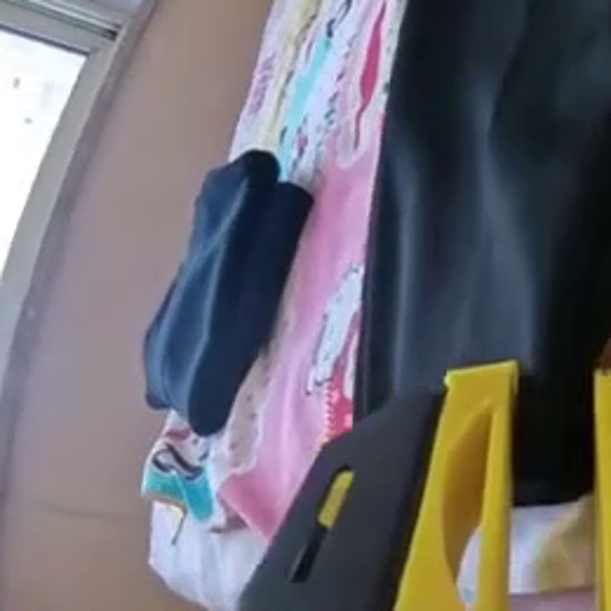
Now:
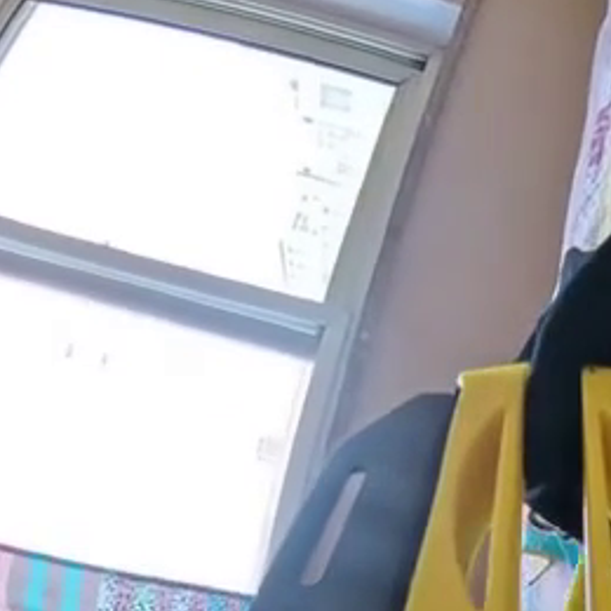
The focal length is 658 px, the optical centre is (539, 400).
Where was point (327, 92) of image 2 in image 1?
[19, 63]
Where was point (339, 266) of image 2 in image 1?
[15, 245]
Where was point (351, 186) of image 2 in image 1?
[33, 160]
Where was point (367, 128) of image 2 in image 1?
[54, 99]
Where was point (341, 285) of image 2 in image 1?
[15, 265]
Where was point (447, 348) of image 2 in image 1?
[122, 325]
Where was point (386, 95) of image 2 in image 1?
[75, 65]
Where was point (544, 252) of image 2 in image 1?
hidden
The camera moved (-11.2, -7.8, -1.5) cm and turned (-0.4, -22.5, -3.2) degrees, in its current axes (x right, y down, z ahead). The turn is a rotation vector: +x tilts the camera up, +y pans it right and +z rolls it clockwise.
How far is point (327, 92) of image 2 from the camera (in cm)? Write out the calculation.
Same point in image 1: (19, 63)
Lens distortion: too large to triangulate
Depth by eye ≈ 151.5 cm
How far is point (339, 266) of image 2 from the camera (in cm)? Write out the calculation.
Same point in image 1: (15, 245)
Lens distortion: too large to triangulate
Depth by eye ≈ 141.5 cm
